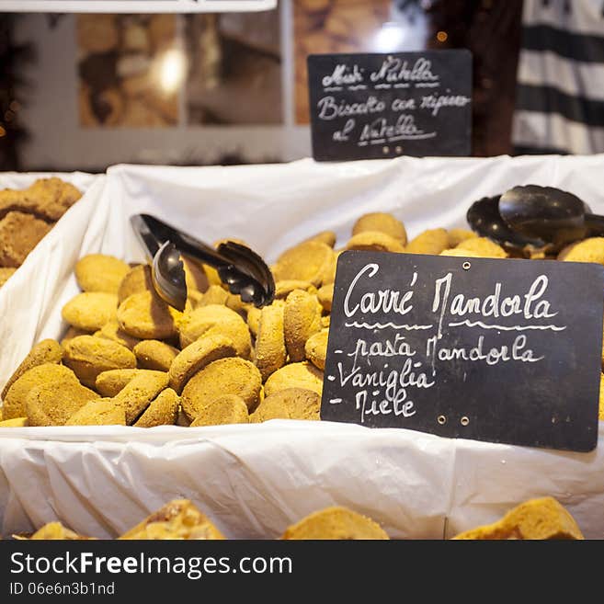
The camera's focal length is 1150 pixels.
From the camera, how far is the black serving tongs located at (575, 223)?
A: 81.6 cm B: 57.6 cm
A
From the camera, how far is the black chalkboard sign located at (467, 347)?
A: 62.8 cm B: 35.6 cm
A
From the camera, how far is the almond cookie located at (529, 523)?
A: 56.4 cm B: 26.4 cm
A
Which one's longer overall, the black chalkboard sign located at (467, 347) or the almond cookie located at (529, 523)?
A: the black chalkboard sign B: the almond cookie
A
